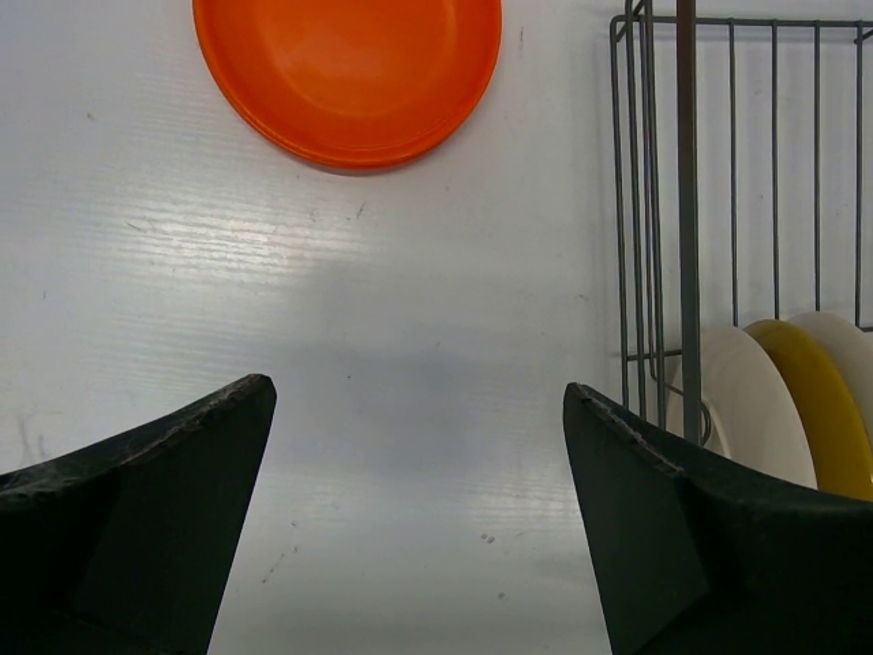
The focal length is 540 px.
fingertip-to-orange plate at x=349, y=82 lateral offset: left 4 centimeters
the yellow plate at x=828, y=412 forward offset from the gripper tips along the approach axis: 4 centimeters
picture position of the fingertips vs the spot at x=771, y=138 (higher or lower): lower
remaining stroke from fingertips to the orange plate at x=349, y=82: 20 centimeters
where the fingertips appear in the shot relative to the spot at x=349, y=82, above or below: below
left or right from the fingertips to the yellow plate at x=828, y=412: right
